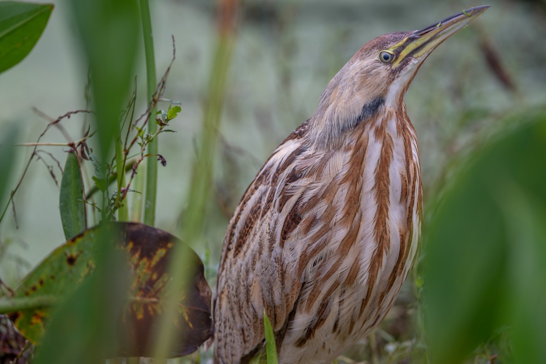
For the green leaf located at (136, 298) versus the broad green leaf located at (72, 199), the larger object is the green leaf.
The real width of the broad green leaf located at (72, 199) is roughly 0.020 m.
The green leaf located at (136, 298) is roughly 0.094 m across.
